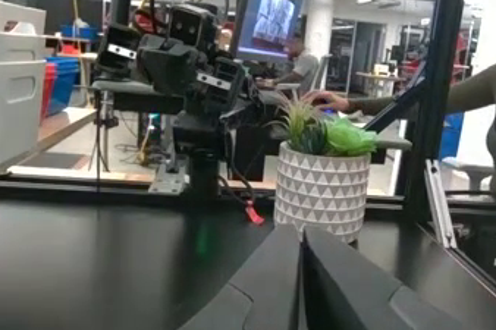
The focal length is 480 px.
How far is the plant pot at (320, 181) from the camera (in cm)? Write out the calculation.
Physical span ~ 11.8 cm
Edge pixels: (277, 186), (364, 200)
Span in the image = sqrt((364 - 277)**2 + (200 - 186)**2) = 88 px
Distance from the camera = focal length * physical span / span in the image = 480 * 11.8 / 88 = 64.4 cm
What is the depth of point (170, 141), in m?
0.75
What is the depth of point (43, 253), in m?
0.46
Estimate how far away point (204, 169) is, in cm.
72.0
